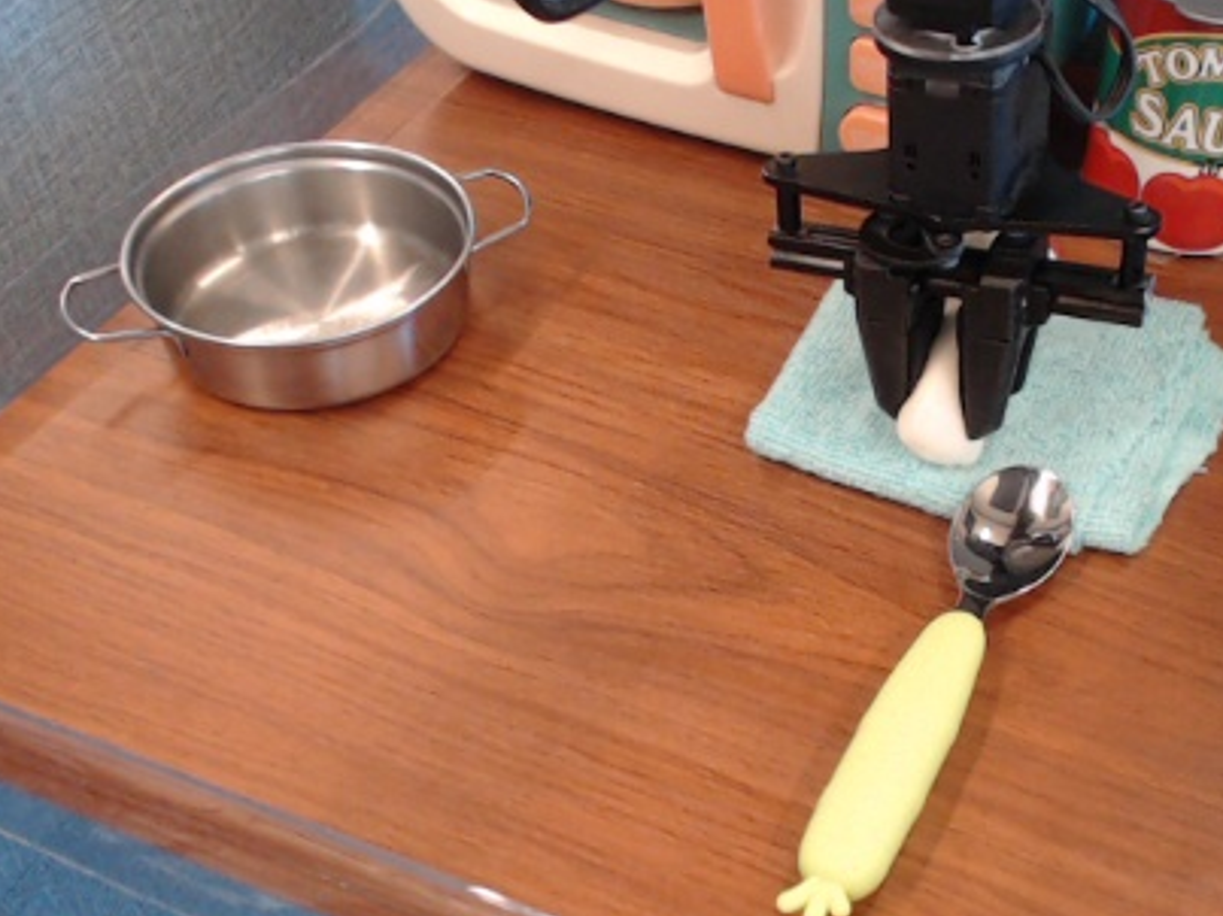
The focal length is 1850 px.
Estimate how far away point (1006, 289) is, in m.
0.458
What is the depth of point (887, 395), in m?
0.495
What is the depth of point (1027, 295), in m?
0.459
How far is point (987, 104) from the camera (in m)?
0.431
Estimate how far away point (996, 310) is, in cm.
46.3
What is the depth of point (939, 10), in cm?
42.1
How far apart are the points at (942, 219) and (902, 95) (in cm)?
3.2
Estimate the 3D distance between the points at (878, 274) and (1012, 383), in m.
0.045
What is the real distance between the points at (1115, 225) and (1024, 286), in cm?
2.7
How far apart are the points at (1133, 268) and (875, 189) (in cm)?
6.7
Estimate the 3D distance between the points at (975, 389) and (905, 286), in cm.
3.3
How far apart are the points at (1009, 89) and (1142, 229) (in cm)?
4.6
